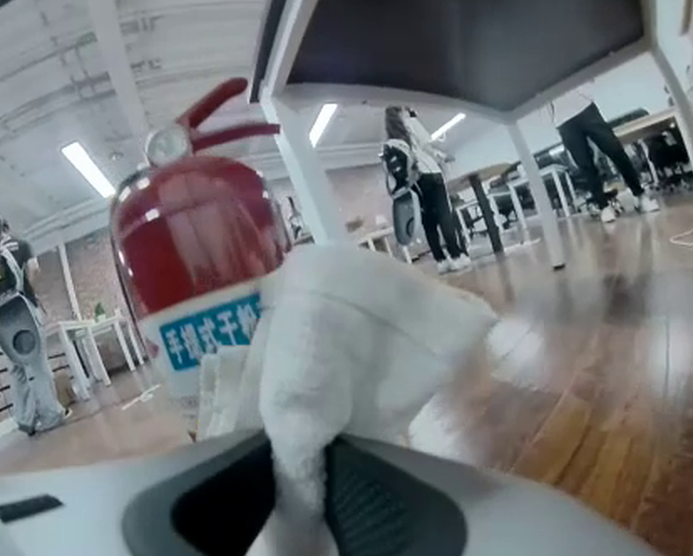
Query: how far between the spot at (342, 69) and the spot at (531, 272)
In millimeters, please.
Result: 1300 millimeters
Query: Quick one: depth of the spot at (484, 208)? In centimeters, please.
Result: 252.9 centimeters
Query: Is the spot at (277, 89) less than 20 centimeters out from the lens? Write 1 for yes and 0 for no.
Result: 0
